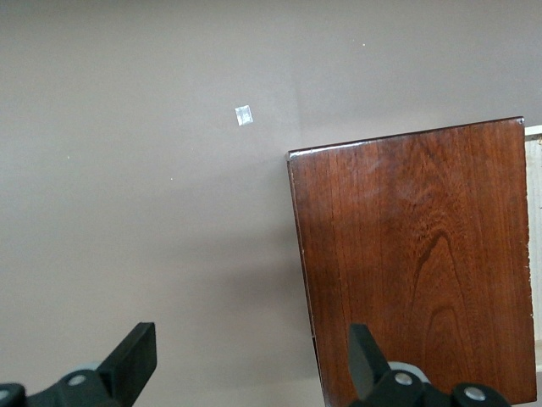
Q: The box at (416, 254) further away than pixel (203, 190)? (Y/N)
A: N
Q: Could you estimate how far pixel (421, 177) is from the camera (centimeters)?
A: about 35.9 centimeters
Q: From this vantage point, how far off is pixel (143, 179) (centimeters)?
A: about 56.9 centimeters
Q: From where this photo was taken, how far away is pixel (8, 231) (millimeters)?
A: about 583 millimeters
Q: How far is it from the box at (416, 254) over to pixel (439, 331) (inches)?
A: about 3.9 inches
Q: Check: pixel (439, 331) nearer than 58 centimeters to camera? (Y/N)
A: Y
